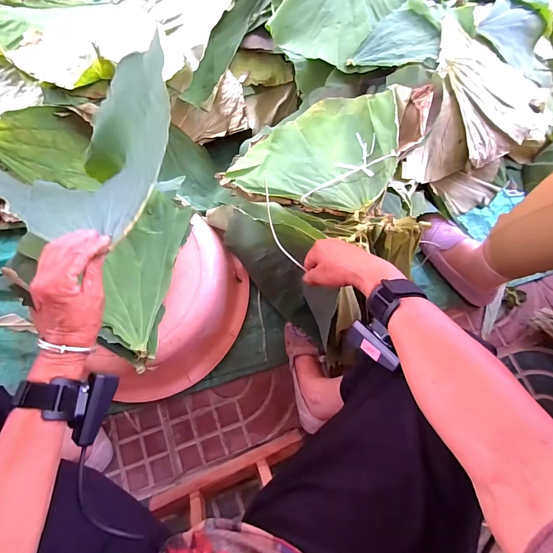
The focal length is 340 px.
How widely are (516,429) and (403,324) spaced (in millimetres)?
112

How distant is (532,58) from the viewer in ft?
2.850

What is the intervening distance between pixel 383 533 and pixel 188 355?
479 millimetres

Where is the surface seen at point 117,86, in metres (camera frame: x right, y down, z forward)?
(-0.260, -0.310, 0.508)

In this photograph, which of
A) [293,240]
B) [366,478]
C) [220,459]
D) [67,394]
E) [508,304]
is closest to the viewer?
[67,394]

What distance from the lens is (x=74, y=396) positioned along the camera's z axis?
1.067 feet

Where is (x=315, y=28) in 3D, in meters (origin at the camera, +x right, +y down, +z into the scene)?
(0.085, -0.559, 0.726)

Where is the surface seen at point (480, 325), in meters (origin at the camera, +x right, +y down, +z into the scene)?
(0.459, 0.106, 0.823)

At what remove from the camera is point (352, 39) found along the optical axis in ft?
2.415

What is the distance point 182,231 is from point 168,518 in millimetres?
562

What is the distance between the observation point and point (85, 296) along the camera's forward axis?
33.4 cm

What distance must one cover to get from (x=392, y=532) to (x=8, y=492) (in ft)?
1.103

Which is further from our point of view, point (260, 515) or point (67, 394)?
point (260, 515)

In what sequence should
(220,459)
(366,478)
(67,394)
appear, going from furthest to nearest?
(220,459) → (366,478) → (67,394)

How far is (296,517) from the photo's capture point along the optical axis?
1.208 feet

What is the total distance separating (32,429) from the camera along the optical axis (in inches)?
11.70

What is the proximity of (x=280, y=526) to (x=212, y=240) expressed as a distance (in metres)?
0.463

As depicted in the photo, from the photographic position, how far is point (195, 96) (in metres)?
0.756

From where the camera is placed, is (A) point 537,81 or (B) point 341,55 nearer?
(B) point 341,55

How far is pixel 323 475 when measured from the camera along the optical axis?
1.233ft

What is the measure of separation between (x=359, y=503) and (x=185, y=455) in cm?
46.6

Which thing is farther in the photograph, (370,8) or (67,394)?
(370,8)

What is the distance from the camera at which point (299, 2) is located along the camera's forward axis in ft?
2.331
